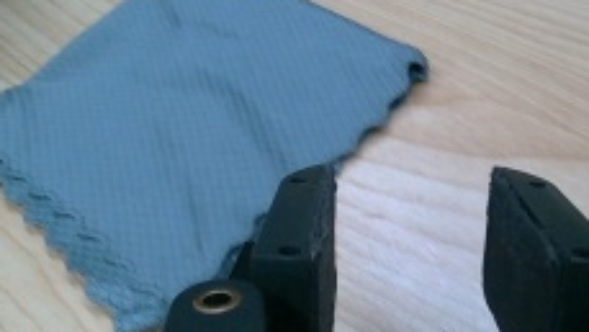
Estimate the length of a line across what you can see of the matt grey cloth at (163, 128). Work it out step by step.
Physical size ≈ 12.1 cm
Edges: (44, 230), (310, 4)
Apparent size = √((310 − 44)² + (230 − 4)²) = 349 px
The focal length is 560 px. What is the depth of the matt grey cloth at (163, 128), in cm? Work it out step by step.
Depth = focal length × physical size ÷ apparent size = 560 × 12.1 ÷ 349 = 19.4 cm
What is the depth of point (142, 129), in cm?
18.6
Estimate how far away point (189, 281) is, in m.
0.148
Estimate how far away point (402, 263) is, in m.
0.148
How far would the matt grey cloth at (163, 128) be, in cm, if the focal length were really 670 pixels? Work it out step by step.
Depth = focal length × physical size ÷ apparent size = 670 × 12.1 ÷ 349 = 23.2 cm
